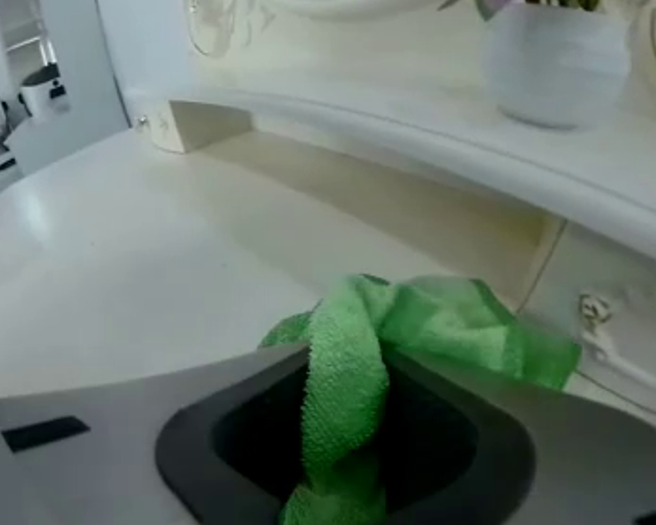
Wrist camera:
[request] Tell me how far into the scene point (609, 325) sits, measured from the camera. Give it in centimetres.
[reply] 8.0
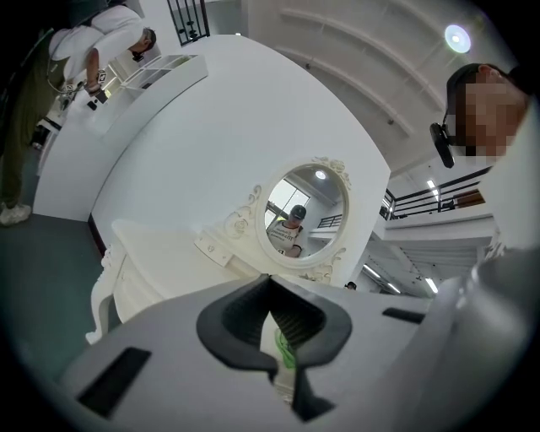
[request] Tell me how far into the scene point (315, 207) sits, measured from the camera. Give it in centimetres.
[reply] 72.4
